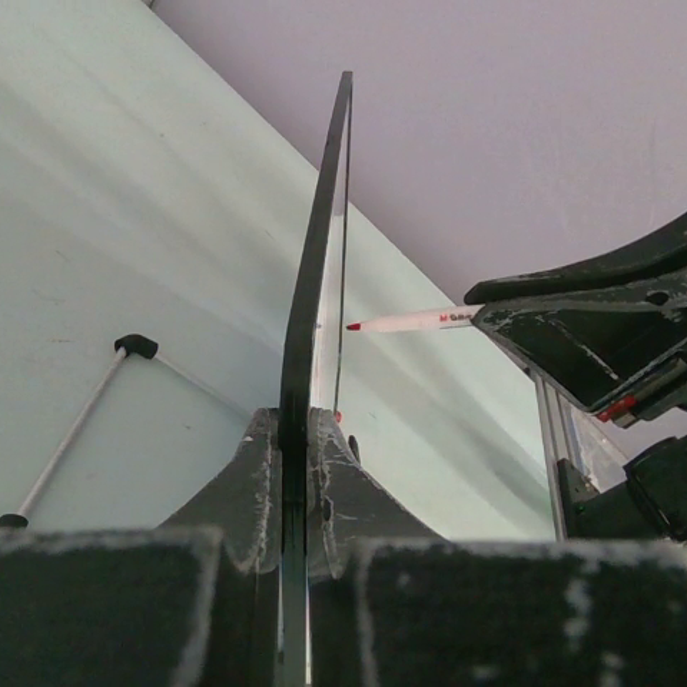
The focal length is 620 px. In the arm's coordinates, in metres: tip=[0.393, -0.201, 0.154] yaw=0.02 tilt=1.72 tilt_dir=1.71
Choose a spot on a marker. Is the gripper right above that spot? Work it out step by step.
Marker: pixel (442, 318)
Going straight down, the gripper lands at: (45, 652)
Gap right in the image: about 0.097 m
Gap up in the image: about 0.138 m
Image right, in the arm's axes = (cos(yaw), sin(yaw)) = (cos(0.02), sin(0.02)) = (1.000, 0.020)
Image up, in the arm's axes = (-sin(yaw), cos(yaw)) = (-0.020, 1.000)
Move = gap right * image right + gap up * image up = 0.097 * (1.000, 0.020) + 0.138 * (-0.020, 1.000) = (0.094, 0.140) m
Target = tip + move = (0.393, -0.201) + (0.094, 0.140) = (0.487, -0.061) m
Length of the move = sqrt(0.094^2 + 0.140^2) = 0.169 m
Lined up (within 0.02 m)? 0.169 >= 0.02, so no
